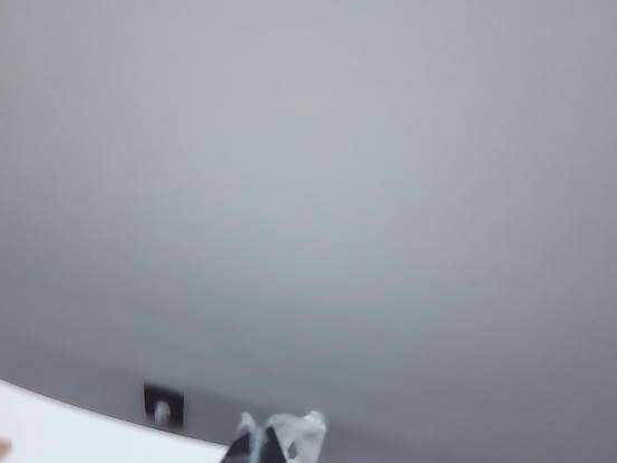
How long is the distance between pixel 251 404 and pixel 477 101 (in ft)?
2.279

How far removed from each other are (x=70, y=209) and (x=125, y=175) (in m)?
0.147

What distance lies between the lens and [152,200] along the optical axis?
891 millimetres

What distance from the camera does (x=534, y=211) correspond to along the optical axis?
0.743 meters

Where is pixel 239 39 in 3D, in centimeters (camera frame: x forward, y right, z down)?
(75.3, -10.1, -28.1)

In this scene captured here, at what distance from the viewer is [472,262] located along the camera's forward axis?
0.792 meters

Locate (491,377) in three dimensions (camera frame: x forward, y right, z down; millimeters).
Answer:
(856, 306, 244)

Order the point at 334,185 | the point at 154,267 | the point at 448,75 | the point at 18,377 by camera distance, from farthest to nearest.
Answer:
the point at 18,377 > the point at 154,267 > the point at 334,185 > the point at 448,75

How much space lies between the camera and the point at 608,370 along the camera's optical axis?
808 mm

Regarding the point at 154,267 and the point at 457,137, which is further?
the point at 154,267

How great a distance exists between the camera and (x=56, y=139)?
0.898 m

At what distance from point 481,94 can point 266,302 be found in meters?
0.488

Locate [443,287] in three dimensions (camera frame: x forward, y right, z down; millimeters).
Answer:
(818, 216, 90)

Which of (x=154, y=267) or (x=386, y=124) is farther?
(x=154, y=267)

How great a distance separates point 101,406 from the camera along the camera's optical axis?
44.42 inches

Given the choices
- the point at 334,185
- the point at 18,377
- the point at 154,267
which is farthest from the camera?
the point at 18,377

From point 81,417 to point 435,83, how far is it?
63.2 cm

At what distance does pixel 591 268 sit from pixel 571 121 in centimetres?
22.1

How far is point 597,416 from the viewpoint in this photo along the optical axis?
841 millimetres

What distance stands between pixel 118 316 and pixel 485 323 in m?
0.691

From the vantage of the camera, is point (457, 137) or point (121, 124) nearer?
point (457, 137)

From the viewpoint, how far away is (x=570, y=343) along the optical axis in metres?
0.805

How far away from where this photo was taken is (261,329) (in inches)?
36.86
